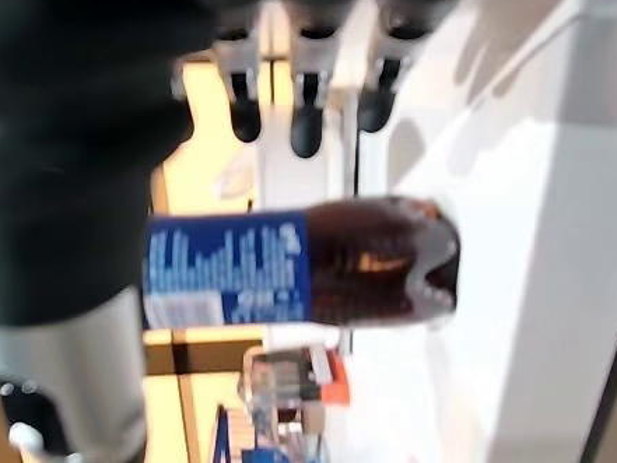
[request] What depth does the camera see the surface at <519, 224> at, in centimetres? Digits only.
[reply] 18.0
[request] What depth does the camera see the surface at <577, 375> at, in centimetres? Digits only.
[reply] 19.1
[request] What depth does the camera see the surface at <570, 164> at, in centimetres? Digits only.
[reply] 16.6
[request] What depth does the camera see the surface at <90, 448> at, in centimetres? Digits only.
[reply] 8.2
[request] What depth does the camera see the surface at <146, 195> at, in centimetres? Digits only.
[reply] 6.5
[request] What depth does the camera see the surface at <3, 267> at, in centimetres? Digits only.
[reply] 5.8
